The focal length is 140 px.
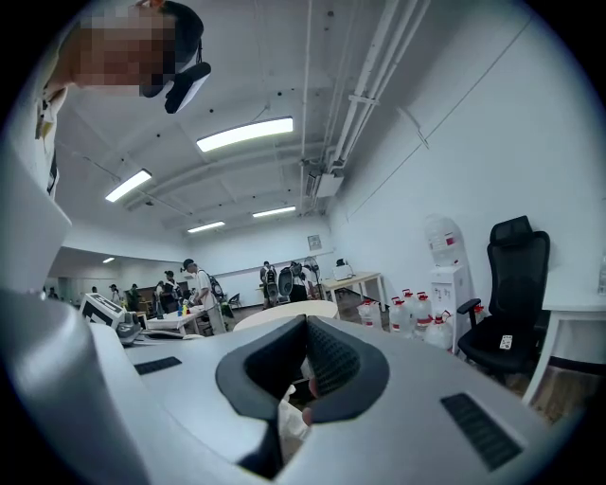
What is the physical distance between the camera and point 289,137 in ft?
8.82

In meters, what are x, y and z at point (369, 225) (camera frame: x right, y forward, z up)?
(1.448, 2.955, 0.374)

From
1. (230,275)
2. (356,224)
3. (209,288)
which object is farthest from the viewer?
(230,275)

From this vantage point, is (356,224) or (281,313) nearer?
(281,313)

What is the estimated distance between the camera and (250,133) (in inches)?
62.59

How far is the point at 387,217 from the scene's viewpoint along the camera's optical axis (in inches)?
90.60

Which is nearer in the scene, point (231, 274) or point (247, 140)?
point (247, 140)

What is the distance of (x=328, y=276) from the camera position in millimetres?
5901

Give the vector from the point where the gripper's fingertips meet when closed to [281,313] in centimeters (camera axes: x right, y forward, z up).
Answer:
(-26.1, 145.2, -77.8)

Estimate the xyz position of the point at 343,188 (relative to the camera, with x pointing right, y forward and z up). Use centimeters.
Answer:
(116.2, 399.1, 164.0)

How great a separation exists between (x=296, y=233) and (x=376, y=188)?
161.58 inches

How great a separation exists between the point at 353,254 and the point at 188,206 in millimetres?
5560

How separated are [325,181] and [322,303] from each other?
2928 millimetres

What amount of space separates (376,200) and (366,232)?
0.84m

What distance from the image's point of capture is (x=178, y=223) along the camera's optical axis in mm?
4388

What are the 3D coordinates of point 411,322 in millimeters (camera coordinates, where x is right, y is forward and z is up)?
(1420, 1463, -1059)

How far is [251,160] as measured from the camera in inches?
118.46

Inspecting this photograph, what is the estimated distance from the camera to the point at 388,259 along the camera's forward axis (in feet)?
8.06

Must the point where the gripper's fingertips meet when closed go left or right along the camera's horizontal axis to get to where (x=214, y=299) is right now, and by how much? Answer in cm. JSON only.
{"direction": "left", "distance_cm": 170.8}

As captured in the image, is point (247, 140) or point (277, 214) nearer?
point (247, 140)

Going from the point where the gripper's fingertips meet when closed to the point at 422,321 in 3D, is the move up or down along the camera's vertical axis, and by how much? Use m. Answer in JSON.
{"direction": "down", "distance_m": 0.958}

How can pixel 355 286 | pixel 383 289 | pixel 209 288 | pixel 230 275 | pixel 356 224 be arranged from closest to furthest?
pixel 209 288 → pixel 383 289 → pixel 356 224 → pixel 355 286 → pixel 230 275

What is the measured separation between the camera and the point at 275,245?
5.95 metres

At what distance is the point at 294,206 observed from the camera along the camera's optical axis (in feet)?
15.02

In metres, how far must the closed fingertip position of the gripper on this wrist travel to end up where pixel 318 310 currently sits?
1.45

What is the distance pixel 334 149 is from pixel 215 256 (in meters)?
5.99

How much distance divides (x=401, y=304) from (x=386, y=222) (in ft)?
4.74
